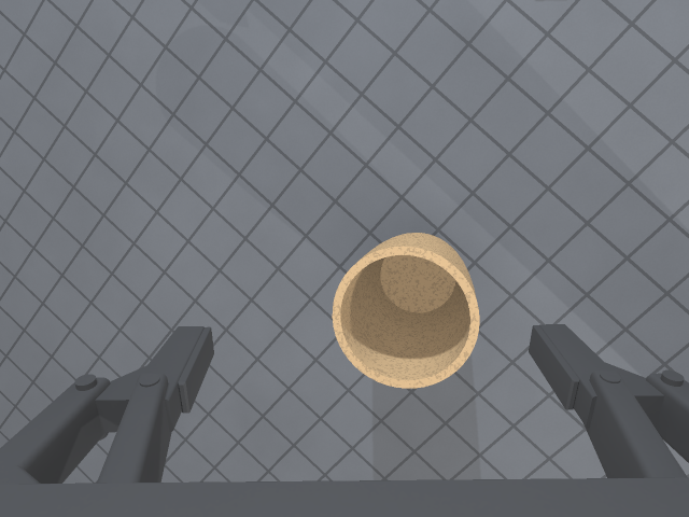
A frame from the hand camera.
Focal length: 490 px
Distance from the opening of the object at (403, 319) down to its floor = 7.9 cm
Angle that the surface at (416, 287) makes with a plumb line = 90 deg
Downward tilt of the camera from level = 75 deg
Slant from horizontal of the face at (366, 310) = 87 deg
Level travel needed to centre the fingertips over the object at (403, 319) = 0.7 cm
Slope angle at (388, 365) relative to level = 90 deg
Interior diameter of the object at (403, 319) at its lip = 4.7 cm
